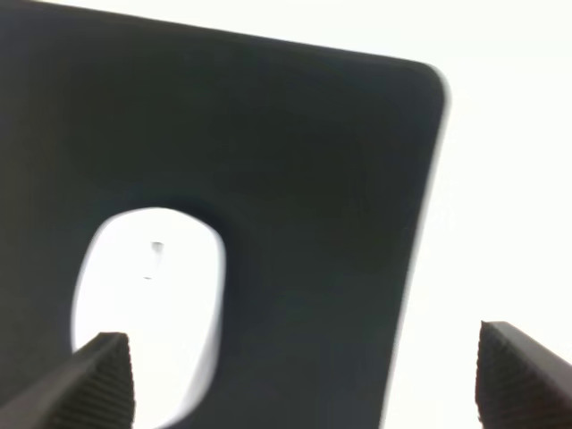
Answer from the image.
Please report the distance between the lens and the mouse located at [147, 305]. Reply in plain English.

The distance from the camera to the mouse located at [147, 305] is 26.3 cm.

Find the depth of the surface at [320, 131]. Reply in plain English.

From the viewpoint of this photo, the surface at [320, 131] is 26.8 cm away.

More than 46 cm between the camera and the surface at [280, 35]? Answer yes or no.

No.

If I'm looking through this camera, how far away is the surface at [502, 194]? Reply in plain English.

The camera depth at the surface at [502, 194] is 27.0 cm.

